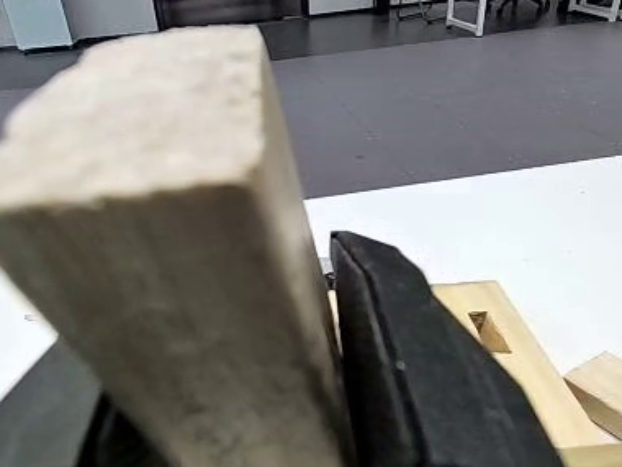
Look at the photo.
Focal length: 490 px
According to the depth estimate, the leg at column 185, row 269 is 4.7 cm from the camera.
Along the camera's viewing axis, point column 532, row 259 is 36.3 cm out.
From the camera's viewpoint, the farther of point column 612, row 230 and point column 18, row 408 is point column 612, row 230.
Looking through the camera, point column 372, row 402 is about 6.2 cm away.
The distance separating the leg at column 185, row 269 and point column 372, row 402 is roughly 3.1 cm.
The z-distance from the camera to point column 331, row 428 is 6.4 cm.
